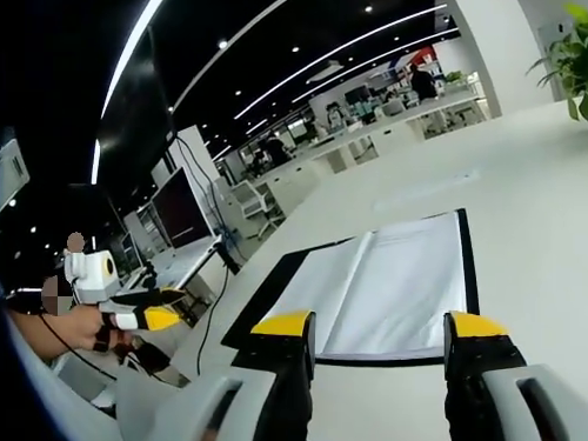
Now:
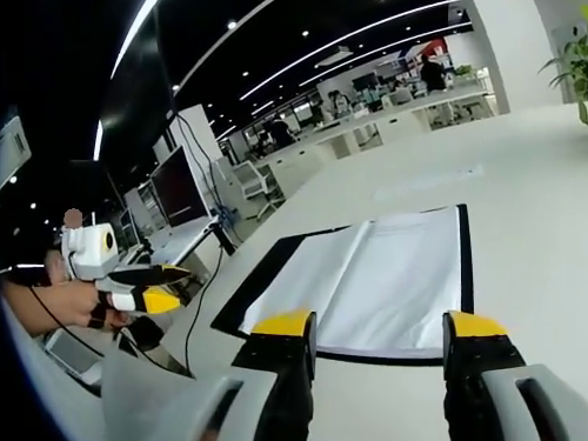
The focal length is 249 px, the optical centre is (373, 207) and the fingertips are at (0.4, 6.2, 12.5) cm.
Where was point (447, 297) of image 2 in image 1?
[451, 299]
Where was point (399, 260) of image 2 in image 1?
[403, 267]
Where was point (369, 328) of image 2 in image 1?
[379, 334]
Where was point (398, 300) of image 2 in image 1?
[404, 306]
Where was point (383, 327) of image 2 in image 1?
[393, 331]
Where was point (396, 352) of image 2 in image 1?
[407, 353]
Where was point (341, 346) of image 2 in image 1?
[353, 352]
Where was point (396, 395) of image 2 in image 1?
[408, 395]
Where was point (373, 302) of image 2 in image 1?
[380, 310]
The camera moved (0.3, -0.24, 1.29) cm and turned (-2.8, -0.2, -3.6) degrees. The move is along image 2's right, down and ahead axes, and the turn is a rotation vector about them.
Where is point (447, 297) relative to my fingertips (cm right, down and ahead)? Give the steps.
Same point in image 1: (451, 299)
Lens distortion: small
Corrected for the turn = (451, 299) rotated by (2.8, 0.2, 3.6) degrees = (445, 290)
Shift in y = 290 − 297 = -7 px, too small to triangulate
Estimated depth ≈ 27.4 cm
Right of the camera ≈ 8.8 cm
Down from the camera ≈ 10.7 cm
From the fingertips = (right, down, depth) − fingertips = (8.8, 10.7, 27.4) − (0.4, 6.2, 12.5) = (8.4, 4.5, 14.9) cm
Would the fingertips close on that exact spot? no
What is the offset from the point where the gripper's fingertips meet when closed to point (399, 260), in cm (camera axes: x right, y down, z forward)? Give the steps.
Same point in image 1: (403, 267)
Lens distortion: small
Corrected for the turn = (403, 267) rotated by (2.8, 0.2, 3.6) degrees = (400, 256)
Shift in y = 256 − 260 = -4 px, too small to triangulate
Estimated depth ≈ 37.6 cm
Right of the camera = (x − centre x) × depth / focal length = (399 − 373) × 37.6 / 249 = 3.9 cm
Down from the camera = (y − centre y) × depth / focal length = (260 − 207) × 37.6 / 249 = 8.0 cm
From the fingertips = (right, down, depth) − fingertips = (3.9, 8.0, 37.6) − (0.4, 6.2, 12.5) = (3.5, 1.8, 25.1) cm
Would the fingertips close on that exact spot? no
